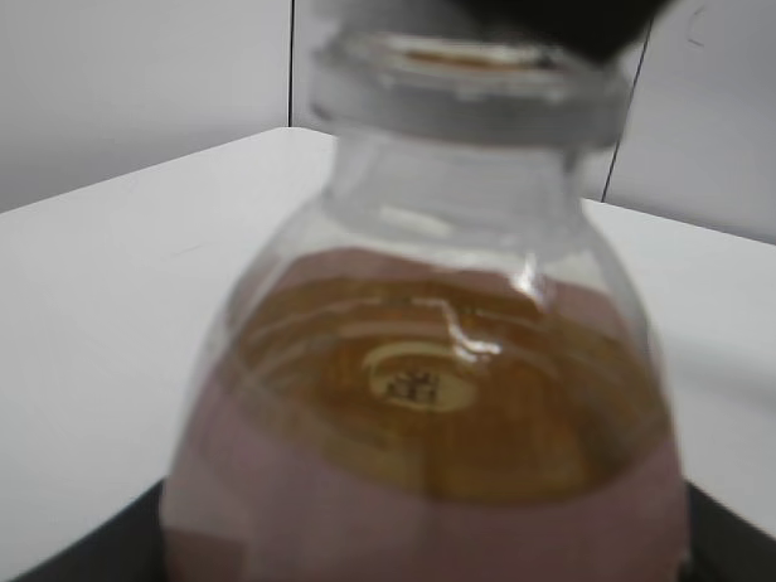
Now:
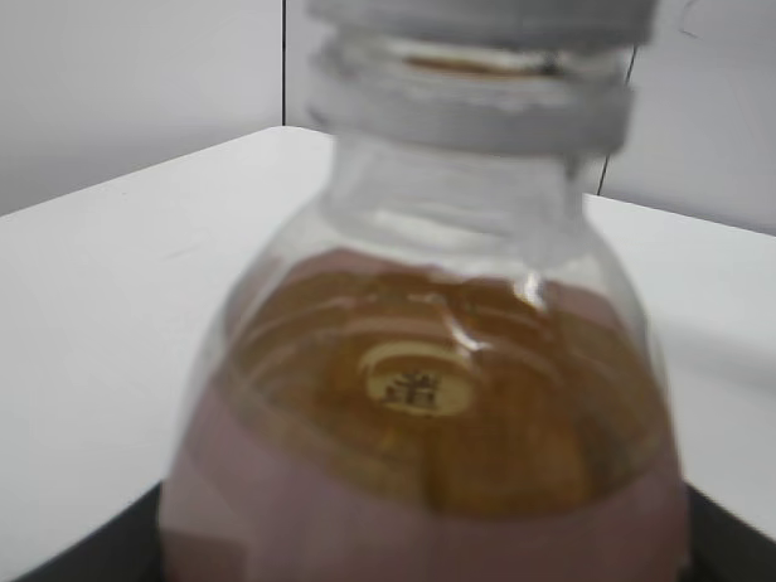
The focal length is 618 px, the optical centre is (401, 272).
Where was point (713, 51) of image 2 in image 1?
[718, 60]
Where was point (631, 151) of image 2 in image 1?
[634, 158]
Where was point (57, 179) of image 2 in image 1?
[61, 175]
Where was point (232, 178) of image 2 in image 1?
[236, 177]
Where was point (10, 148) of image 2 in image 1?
[15, 143]
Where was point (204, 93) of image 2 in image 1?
[209, 93]
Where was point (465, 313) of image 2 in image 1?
[465, 314]
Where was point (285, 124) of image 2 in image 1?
[290, 125]
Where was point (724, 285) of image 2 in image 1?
[726, 293]
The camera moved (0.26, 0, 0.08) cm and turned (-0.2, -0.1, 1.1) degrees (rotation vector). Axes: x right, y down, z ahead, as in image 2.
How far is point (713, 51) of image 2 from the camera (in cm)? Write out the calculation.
Same point in image 1: (718, 60)
Lens distortion: small
With the camera's turn undone = (718, 60) rotated by (0.2, 0.1, -1.1) degrees = (716, 51)
Parallax in x = 716 − 713 = 3 px, too small to triangulate
Estimated depth ≈ 55.4 cm
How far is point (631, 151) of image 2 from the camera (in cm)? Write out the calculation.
Same point in image 1: (634, 158)
Lens distortion: small
With the camera's turn undone = (634, 158) rotated by (0.2, 0.1, -1.1) degrees = (633, 151)
Parallax in x = 633 − 631 = 2 px, too small to triangulate
Estimated depth ≈ 61.9 cm
